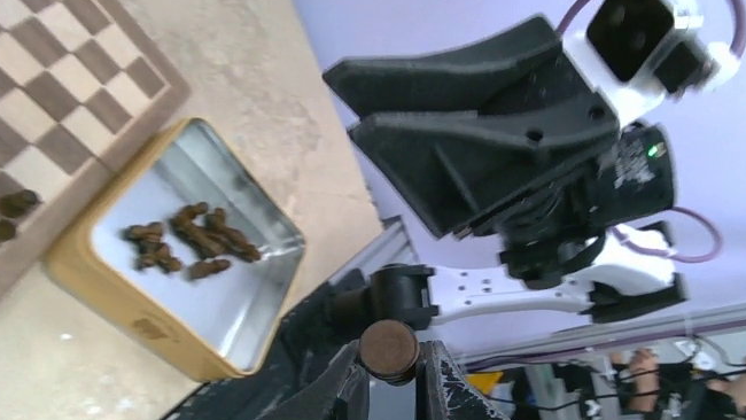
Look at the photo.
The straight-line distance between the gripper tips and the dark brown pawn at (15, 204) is 31.1 cm.
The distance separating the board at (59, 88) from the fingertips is 38.6 cm.
